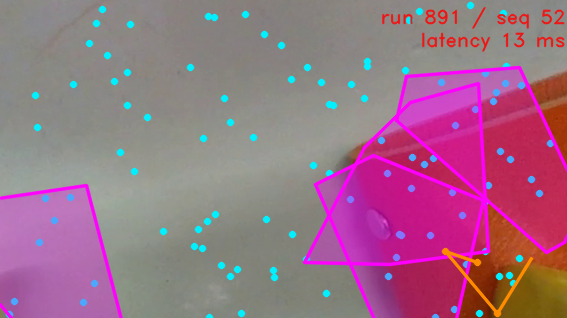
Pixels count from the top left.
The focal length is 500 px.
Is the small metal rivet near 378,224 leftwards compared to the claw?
No
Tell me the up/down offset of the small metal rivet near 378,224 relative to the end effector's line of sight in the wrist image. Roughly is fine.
1 centimetre up
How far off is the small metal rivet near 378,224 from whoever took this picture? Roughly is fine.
9 centimetres
